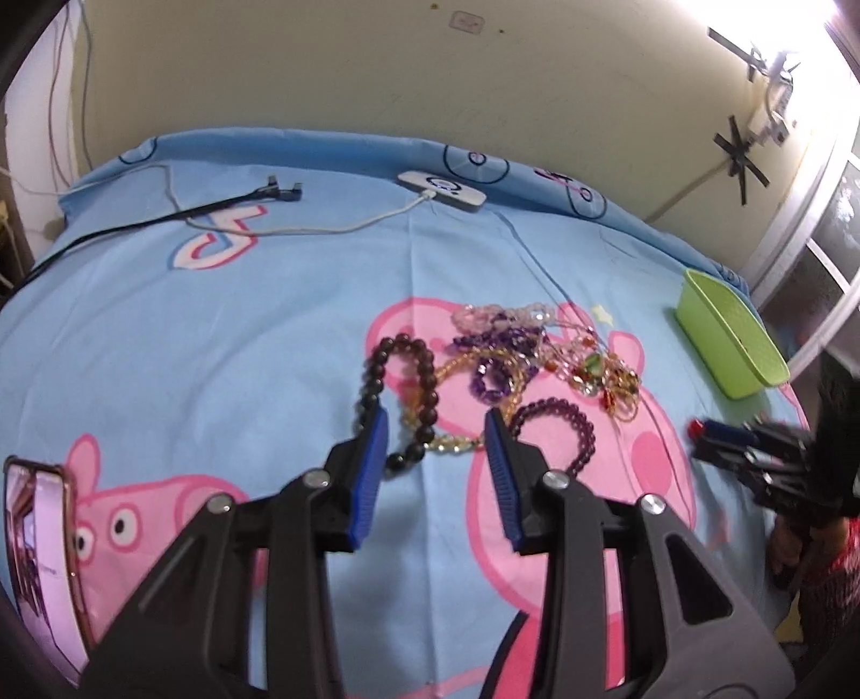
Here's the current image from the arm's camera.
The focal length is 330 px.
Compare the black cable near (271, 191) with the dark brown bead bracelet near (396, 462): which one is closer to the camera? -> dark brown bead bracelet
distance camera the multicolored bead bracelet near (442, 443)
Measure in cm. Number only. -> 15.6
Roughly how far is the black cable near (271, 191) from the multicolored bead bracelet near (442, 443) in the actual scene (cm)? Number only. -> 27.1
